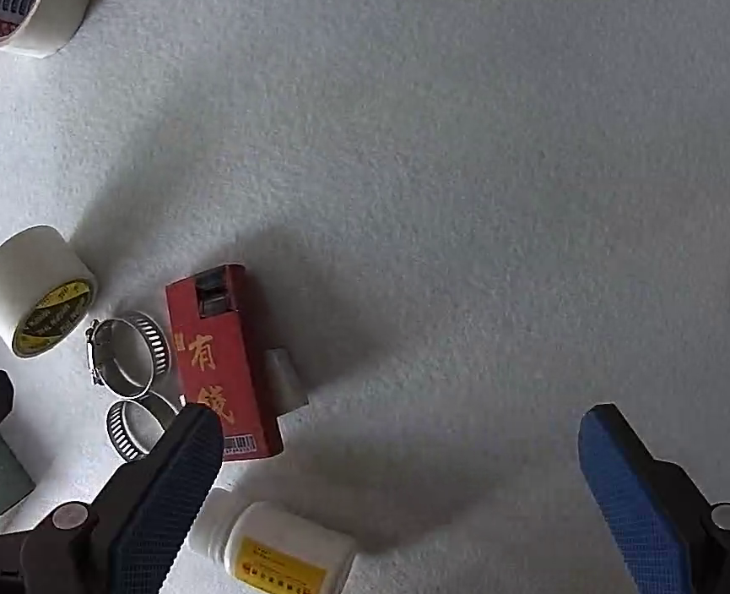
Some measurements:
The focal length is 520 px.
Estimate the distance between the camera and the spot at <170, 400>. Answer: 20.7 centimeters.
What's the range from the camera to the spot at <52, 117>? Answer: 19.6 centimeters.
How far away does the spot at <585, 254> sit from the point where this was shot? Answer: 15.6 centimeters.
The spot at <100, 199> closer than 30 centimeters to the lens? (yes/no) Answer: Yes.
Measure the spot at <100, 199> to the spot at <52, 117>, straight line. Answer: 5.0 centimeters.
